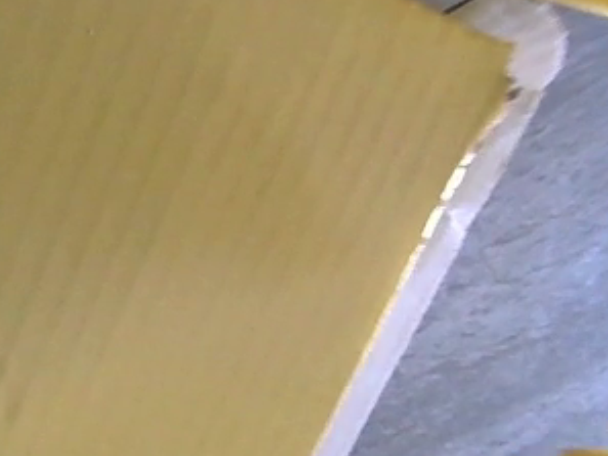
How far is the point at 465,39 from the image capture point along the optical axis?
4.52 inches

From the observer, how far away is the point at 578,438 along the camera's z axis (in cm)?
21.2

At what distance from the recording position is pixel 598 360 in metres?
0.20

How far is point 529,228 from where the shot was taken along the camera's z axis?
17.7 centimetres

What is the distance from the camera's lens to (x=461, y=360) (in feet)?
0.61

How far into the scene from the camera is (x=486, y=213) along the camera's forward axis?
0.17m
